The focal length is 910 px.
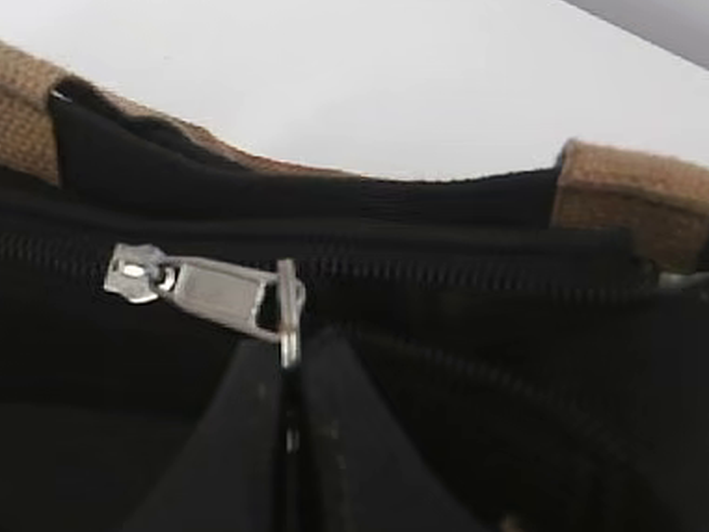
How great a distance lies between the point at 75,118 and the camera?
171 mm

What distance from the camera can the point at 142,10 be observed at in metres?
0.452

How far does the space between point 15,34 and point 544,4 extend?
0.860 ft

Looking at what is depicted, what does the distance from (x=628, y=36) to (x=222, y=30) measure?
191mm

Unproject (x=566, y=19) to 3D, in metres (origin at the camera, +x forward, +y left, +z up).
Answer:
(0.431, -0.099, 0.116)

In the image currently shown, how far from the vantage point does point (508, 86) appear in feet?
1.357

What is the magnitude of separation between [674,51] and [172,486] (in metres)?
0.418

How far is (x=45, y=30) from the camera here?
0.452m

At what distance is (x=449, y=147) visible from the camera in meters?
0.400

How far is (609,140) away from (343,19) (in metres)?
0.138

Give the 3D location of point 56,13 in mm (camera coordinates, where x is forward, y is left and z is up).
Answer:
(456, 152, 129)

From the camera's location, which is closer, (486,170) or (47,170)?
(47,170)

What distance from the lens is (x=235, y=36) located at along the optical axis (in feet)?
1.437

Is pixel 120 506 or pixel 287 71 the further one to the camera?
pixel 287 71

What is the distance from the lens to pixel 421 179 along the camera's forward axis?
1.292 feet

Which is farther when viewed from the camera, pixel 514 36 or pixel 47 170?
pixel 514 36

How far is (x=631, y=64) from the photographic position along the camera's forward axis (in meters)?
0.414
